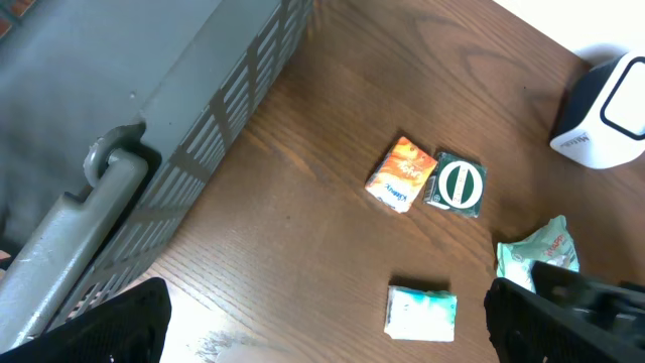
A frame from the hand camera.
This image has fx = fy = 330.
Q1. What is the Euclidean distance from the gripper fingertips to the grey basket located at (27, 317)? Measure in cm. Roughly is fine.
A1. 8 cm

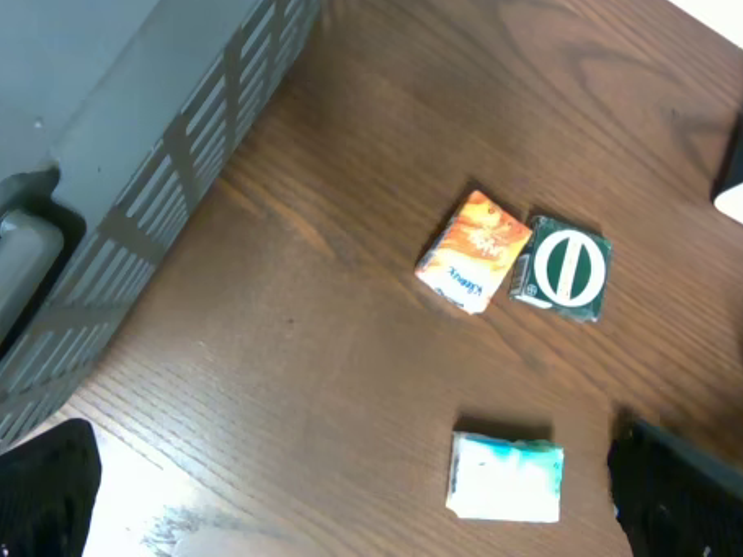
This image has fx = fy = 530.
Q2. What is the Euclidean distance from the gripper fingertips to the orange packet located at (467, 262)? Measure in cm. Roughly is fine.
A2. 29 cm

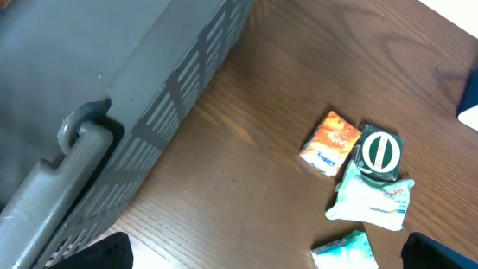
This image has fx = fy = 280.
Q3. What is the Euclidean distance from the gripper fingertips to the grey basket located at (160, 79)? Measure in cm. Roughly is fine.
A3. 7 cm

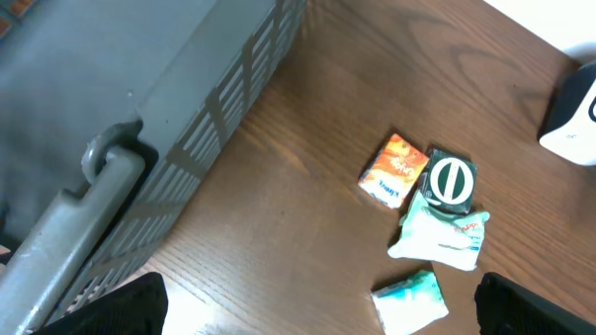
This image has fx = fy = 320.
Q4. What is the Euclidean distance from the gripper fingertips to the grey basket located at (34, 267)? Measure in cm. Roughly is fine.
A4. 8 cm

